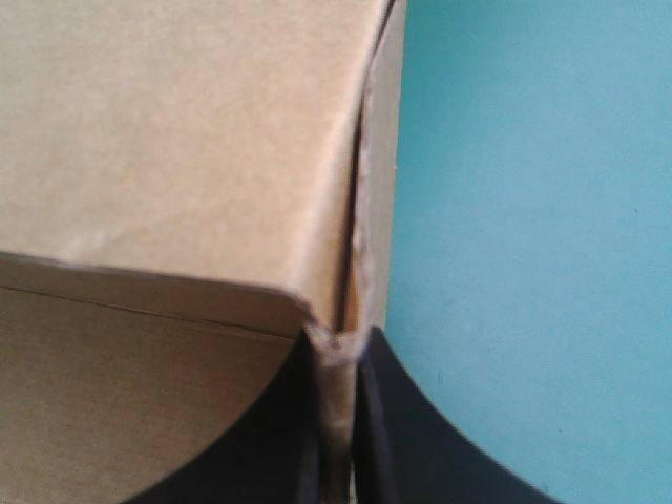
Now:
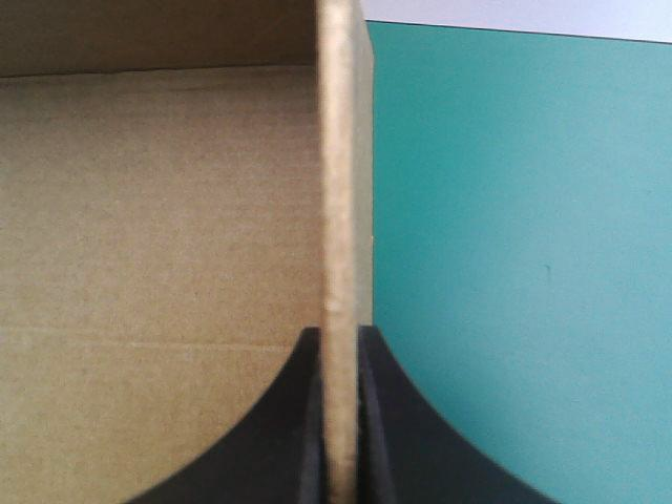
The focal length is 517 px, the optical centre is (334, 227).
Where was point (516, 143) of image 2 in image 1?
[624, 67]
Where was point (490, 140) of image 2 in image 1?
[595, 59]
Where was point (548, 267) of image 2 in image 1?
[651, 215]
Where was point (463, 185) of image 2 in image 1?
[558, 107]
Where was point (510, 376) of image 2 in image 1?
[599, 331]
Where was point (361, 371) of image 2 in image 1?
on the gripper
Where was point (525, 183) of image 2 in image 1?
[632, 116]
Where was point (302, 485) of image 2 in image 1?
on the gripper
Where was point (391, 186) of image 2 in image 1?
[468, 94]
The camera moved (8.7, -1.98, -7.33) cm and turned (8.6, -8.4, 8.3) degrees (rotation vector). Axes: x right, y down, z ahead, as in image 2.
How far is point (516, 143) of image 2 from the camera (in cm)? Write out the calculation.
In image 1: (624, 67)
Lens distortion: small
Without the rotation = (624, 67) rotated by (-8.6, 8.4, -8.3) degrees = (695, 90)
Parallax in x = 695 - 516 = 179 px
Pixels from centre = 695 - 334 = 361 px
Depth = (focal length * move right - pixels from centre * move ahead) / parallax = (517 * 8.7 - 361 * (-7.33)) / 179 = (4497.9 - (-2646.13)) / 179 = 7144.03 / 179 = 39.9 cm
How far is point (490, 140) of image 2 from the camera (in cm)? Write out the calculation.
In image 1: (595, 59)
Lens distortion: small
Without the rotation = (595, 59) rotated by (-8.6, 8.4, -8.3) degrees = (660, 88)
Parallax in x = 660 - 490 = 170 px
Pixels from centre = 660 - 334 = 326 px
Depth = (focal length * move right - pixels from centre * move ahead) / parallax = (517 * 8.7 - 326 * (-7.33)) / 170 = (4497.9 - (-2389.58)) / 170 = 6887.48 / 170 = 40.5 cm
